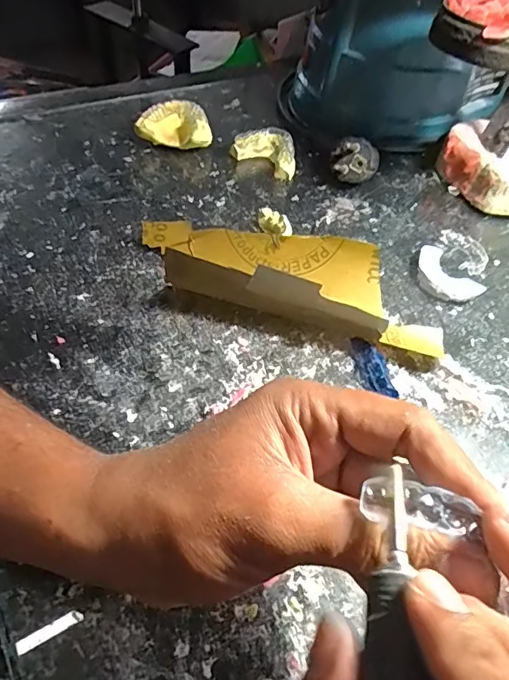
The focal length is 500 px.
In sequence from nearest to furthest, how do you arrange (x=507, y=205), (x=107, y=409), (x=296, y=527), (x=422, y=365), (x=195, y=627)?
(x=296, y=527)
(x=195, y=627)
(x=107, y=409)
(x=422, y=365)
(x=507, y=205)

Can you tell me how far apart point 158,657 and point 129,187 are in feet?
1.09

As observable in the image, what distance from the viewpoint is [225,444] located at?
0.550ft

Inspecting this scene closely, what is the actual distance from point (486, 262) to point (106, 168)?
0.32 m

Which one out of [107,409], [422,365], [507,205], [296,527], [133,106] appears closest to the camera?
[296,527]

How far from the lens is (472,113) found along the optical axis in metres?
0.48

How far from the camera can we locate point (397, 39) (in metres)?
0.41

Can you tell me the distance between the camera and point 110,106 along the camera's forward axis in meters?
0.49

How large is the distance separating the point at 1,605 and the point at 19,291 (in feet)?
0.62

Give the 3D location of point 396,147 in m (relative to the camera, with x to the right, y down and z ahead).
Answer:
(0.133, -0.180, 0.473)

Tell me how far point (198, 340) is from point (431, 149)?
313 millimetres

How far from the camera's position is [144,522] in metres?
0.16

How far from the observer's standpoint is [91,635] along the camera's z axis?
0.680 ft

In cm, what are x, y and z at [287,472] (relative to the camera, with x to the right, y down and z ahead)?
(1.1, 4.4, 16.3)

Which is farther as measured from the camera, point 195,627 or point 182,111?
point 182,111

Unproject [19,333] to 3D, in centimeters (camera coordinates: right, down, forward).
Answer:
(-14.4, -0.4, 30.6)

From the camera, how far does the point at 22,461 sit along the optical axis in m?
0.18

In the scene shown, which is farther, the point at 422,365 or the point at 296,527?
the point at 422,365

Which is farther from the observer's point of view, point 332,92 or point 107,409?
point 332,92

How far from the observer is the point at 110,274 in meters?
0.34

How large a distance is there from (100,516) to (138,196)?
0.966ft

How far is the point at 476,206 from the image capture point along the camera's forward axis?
1.414ft

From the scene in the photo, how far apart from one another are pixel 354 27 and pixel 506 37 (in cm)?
14.8
